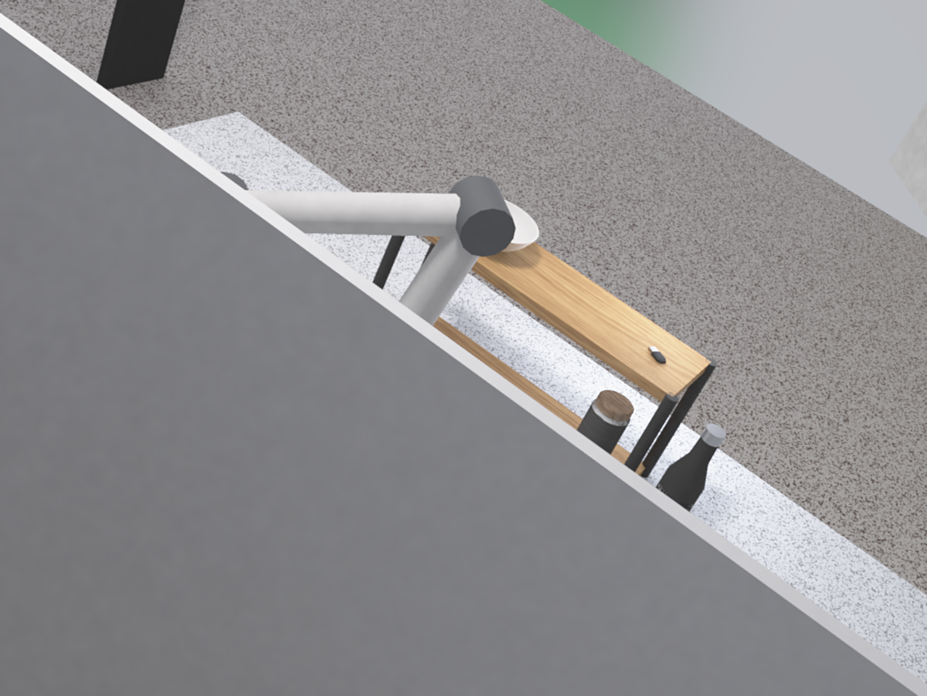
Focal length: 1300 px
Input: camera to the USB stick at 657,355 distance pls
Output: Roughly 1.91 m from the viewpoint.
Input: camera to the surface at 445,316 distance pls
Output: Roughly 2.25 m from the viewpoint.
Input: camera to the surface at 369,230 distance pls
Output: Roughly 1.82 m from the viewpoint.
